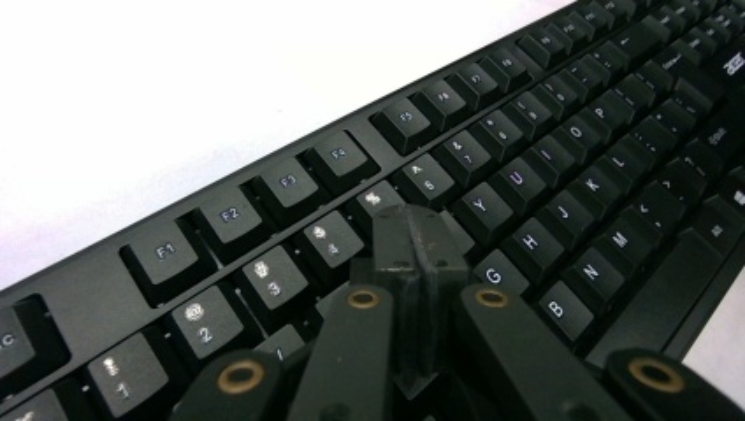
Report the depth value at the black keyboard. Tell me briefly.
About 14.4 cm from the camera.
